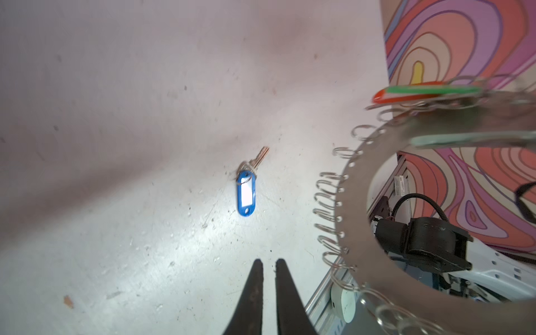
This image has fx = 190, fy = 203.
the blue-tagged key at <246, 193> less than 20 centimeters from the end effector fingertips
yes
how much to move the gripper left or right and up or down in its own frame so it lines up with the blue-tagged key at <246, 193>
2.4 centimeters left, 3.4 centimeters down
